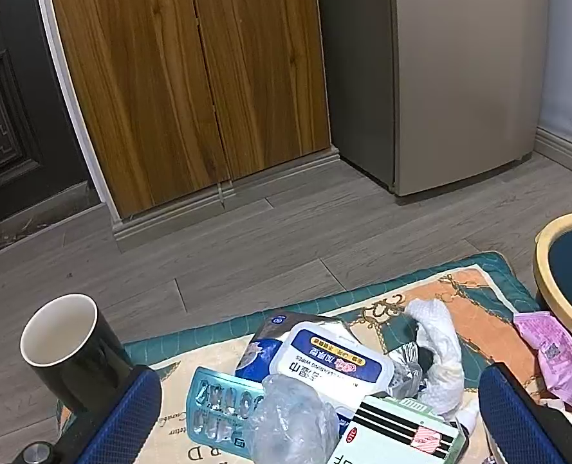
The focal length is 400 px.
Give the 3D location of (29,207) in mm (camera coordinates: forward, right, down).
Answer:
(1264, -964, -111)

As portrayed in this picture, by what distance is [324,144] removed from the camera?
3.494 ft

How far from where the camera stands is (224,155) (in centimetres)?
96.0

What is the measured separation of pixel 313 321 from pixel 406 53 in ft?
2.081

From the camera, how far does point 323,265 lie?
818 millimetres

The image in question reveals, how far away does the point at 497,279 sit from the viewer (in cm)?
38.9

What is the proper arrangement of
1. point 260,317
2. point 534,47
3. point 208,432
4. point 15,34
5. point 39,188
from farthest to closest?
point 39,188, point 15,34, point 534,47, point 260,317, point 208,432

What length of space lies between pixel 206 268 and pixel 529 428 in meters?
0.829

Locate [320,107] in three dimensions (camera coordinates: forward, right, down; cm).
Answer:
(100.2, 8.5, -32.7)

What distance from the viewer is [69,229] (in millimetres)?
1129

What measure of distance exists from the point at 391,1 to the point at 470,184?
554 mm

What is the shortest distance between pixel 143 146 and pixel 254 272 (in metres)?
0.389

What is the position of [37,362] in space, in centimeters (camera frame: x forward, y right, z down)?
(26.1, -20.3, 9.9)

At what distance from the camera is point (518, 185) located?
3.201ft

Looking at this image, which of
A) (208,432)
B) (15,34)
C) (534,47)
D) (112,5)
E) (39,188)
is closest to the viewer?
(208,432)

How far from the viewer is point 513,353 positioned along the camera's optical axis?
0.316m

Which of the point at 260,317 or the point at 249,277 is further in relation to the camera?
the point at 249,277

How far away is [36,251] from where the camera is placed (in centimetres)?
106.1

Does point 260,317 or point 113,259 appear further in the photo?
point 113,259

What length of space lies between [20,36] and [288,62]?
921 millimetres

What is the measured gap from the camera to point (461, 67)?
2.616 feet

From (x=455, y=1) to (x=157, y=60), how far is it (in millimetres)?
656

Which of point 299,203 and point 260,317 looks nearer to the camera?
point 260,317
